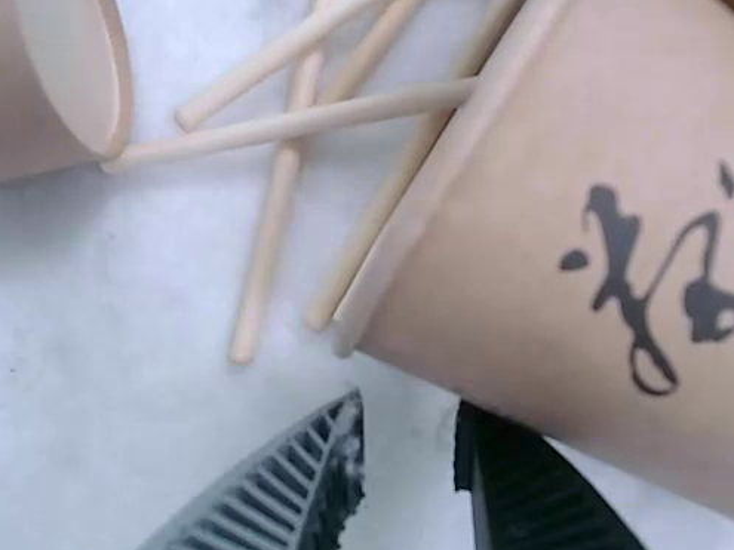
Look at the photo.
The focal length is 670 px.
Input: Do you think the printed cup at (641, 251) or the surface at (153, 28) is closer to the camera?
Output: the printed cup at (641, 251)
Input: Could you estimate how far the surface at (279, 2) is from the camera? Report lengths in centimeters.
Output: 15.8 centimeters
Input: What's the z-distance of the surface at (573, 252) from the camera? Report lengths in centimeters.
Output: 8.5 centimeters
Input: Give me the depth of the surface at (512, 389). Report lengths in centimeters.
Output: 10.3 centimeters
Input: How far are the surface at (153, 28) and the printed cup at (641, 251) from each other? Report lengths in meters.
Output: 0.126 meters
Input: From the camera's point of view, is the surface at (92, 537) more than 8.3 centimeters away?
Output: yes
